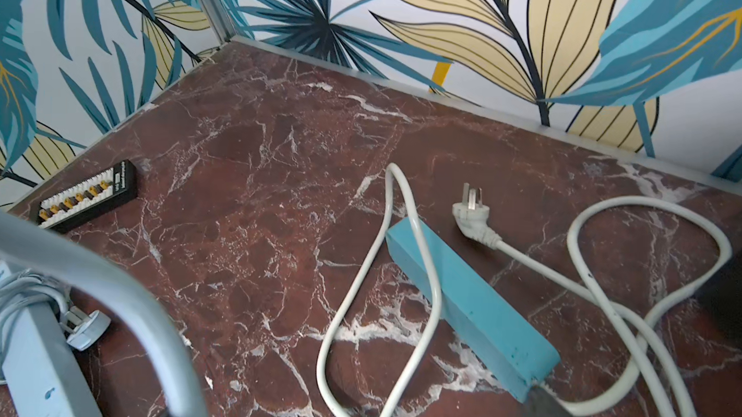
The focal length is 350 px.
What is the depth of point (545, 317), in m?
0.30
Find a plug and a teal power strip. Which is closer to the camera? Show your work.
Plug: at (470, 212), depth ≈ 33.9 cm
Teal power strip: at (491, 327), depth ≈ 25.5 cm
Compare the depths: 25.5 < 33.9
Closer: teal power strip
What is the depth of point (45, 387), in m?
0.31
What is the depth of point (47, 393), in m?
0.31
